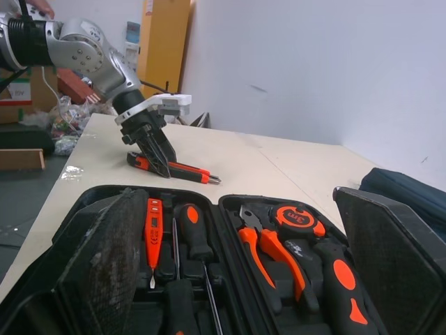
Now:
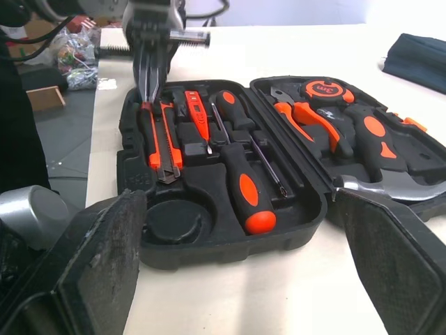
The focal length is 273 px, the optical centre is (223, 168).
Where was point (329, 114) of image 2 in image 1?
[297, 249]
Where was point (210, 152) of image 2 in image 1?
[152, 286]
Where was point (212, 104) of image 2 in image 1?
[173, 219]
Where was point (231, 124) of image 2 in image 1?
[186, 249]
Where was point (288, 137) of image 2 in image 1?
[247, 278]
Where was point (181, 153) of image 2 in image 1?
hidden
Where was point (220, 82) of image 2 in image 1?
[188, 193]
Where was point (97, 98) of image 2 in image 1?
[54, 189]
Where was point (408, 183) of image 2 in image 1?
out of view
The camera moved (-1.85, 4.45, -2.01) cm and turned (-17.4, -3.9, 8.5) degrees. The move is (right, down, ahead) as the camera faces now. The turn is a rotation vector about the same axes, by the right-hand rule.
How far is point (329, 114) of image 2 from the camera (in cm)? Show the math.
Match in image 1: (297, 249)
Lens distortion: small
Without the rotation = (297, 249) rotated by (17.4, 3.9, -8.5) degrees = (319, 152)
Shift in y = 152 − 114 = 38 px
Pixels from centre = 152 − 168 = -16 px
Depth = (focal length × move down − pixels from centre × move ahead) / shift = (273 × 4.45 − (-16) × (-2.01)) / 38 = (1214.85 − 32.16) / 38 = 1182.69 / 38 = 31.1 cm
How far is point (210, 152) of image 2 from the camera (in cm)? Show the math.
Match in image 1: (152, 286)
Lens distortion: small
Without the rotation = (152, 286) rotated by (17.4, 3.9, -8.5) degrees = (187, 203)
Shift in y = 203 − 152 = 51 px
Pixels from centre = 203 − 168 = 35 px
Depth = (focal length × move down − pixels from centre × move ahead) / shift = (273 × 4.45 − 35 × (-2.01)) / 51 = (1214.85 − (-70.35)) / 51 = 1285.2 / 51 = 25.2 cm
